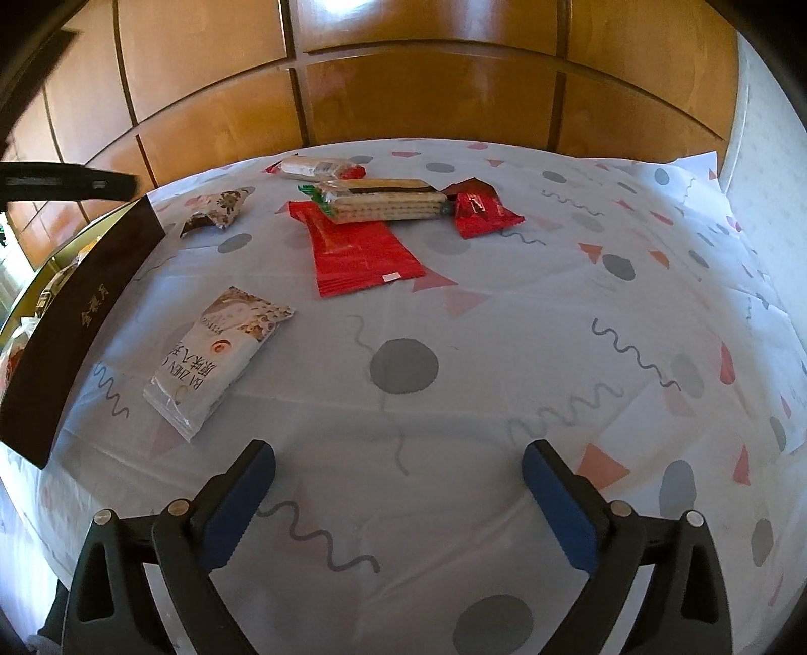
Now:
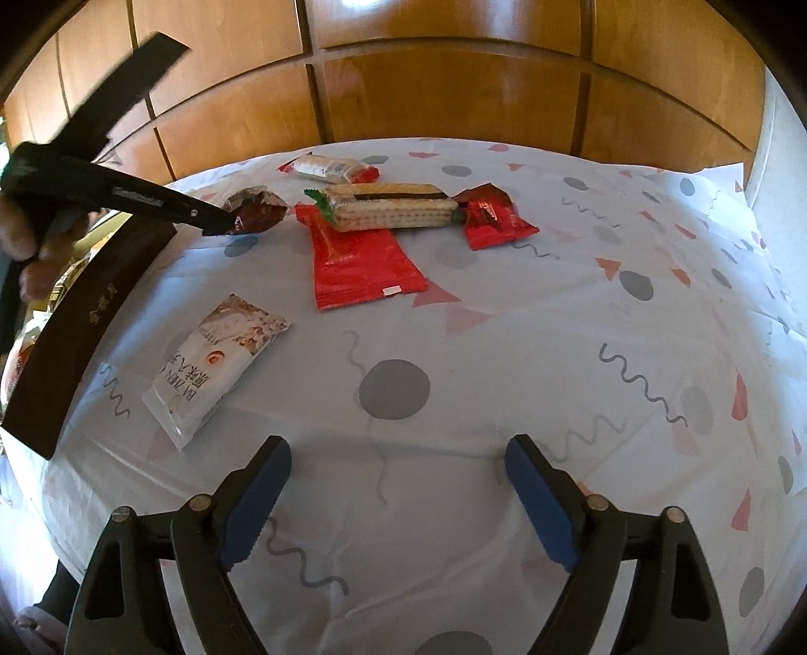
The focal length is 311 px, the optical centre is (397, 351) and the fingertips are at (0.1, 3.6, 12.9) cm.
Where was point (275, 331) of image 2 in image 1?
[280, 318]
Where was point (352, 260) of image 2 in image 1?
[351, 249]
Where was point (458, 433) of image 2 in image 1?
[470, 404]
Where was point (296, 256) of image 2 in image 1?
[292, 249]
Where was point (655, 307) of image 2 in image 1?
[638, 286]
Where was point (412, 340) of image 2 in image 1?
[416, 321]
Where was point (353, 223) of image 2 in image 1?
[349, 215]
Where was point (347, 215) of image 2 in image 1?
[344, 207]
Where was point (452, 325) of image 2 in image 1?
[452, 306]
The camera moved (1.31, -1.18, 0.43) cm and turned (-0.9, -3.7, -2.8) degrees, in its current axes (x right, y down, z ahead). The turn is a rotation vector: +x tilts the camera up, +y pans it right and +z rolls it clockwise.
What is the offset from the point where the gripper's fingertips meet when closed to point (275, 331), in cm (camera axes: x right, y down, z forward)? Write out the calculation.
In image 1: (280, 318)
Lens distortion: small
With the camera's turn undone = (280, 318) rotated by (0.9, 3.7, 2.8) degrees = (304, 309)
Parallax in x = 304 - 275 = 29 px
Pixels from centre = 304 - 397 = -93 px
Depth = (focal length × move right - pixels from centre × move ahead) / parallax = (311 × 1.31 - (-93) × 0.43) / 29 = (407.41 - (-39.99)) / 29 = 447.4 / 29 = 15.4 cm
Right of the camera ≈ -6.4 cm
Down from the camera ≈ -1.0 cm
Offset = (right, down, depth) - fingertips = (-6.4, -1.0, 15.4) - (0.1, 3.6, 12.9) = (-6.5, -4.6, 2.5) cm
Would closing now pinch that exact spot? no
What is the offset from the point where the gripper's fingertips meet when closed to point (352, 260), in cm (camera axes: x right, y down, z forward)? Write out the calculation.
In image 1: (351, 249)
Lens distortion: small
With the camera's turn undone = (351, 249) rotated by (0.9, 3.7, 2.8) degrees = (376, 243)
Parallax in x = 376 - 352 = 24 px
Pixels from centre = 376 - 397 = -21 px
Depth = (focal length × move right - pixels from centre × move ahead) / parallax = (311 × 1.31 - (-21) × 0.43) / 24 = (407.41 - (-9.03)) / 24 = 416.44 / 24 = 17.4 cm
Right of the camera ≈ -2.6 cm
Down from the camera ≈ -5.3 cm
Offset = (right, down, depth) - fingertips = (-2.6, -5.3, 17.4) - (0.1, 3.6, 12.9) = (-2.7, -8.9, 4.5) cm
Would closing now pinch that exact spot? no
